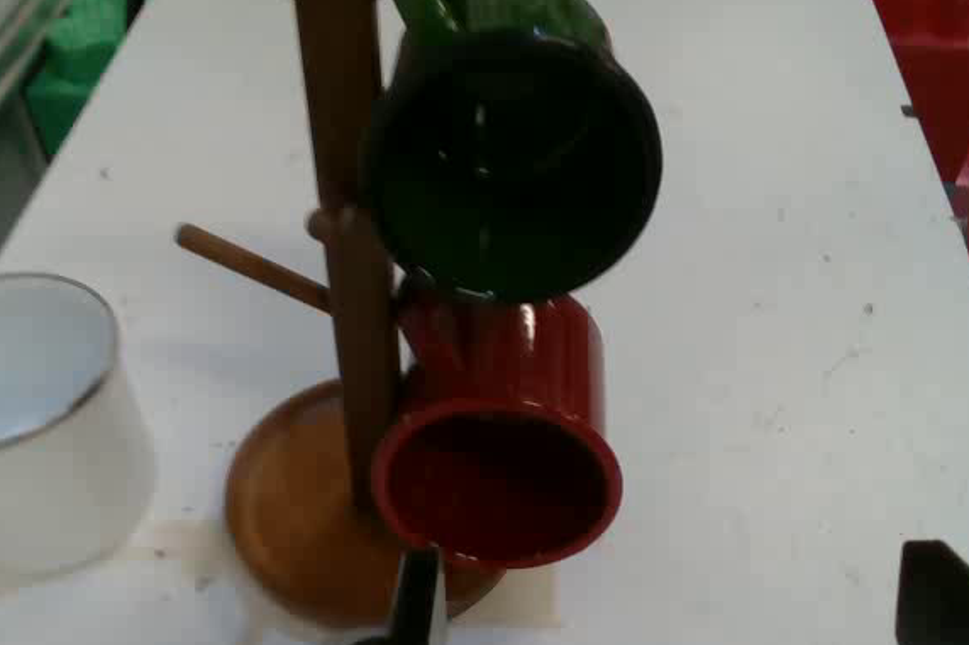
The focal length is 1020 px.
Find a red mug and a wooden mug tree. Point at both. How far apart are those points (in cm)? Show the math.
Red mug: at (497, 466), depth ≈ 46.7 cm
Wooden mug tree: at (312, 537), depth ≈ 47.8 cm
Difference across the image ≈ 9.2 cm
Depth difference = 47.8 − 46.7 = 1.1 cm
Total distance = √(difference across the image² + depth difference²) = √(9.2² + 1.1²) = 9.3 cm
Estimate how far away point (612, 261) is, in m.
0.321
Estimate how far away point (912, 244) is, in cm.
63.8
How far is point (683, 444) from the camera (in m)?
0.534
